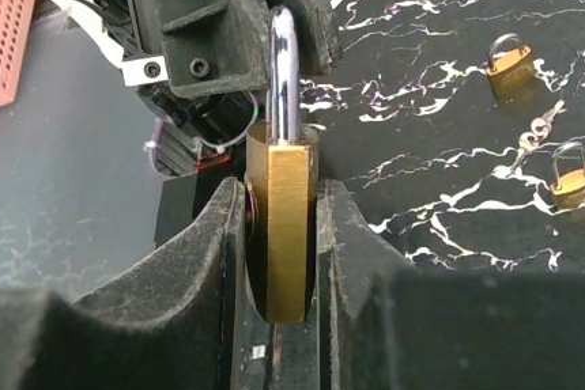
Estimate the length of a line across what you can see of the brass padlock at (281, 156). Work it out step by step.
True size: about 6.9 cm
Opposite edges: (281, 7), (281, 324)
Size in pixels = 324 - 7 = 317 px
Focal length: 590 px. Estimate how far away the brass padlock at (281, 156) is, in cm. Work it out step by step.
Depth = focal length * true size / size in pixels = 590 * 6.9 / 317 = 12.8 cm
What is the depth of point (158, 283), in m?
0.079
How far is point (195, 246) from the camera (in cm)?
9.5
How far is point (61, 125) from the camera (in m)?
0.709
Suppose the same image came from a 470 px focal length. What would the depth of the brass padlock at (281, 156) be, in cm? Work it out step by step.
Depth = focal length * true size / size in pixels = 470 * 6.9 / 317 = 10.2 cm
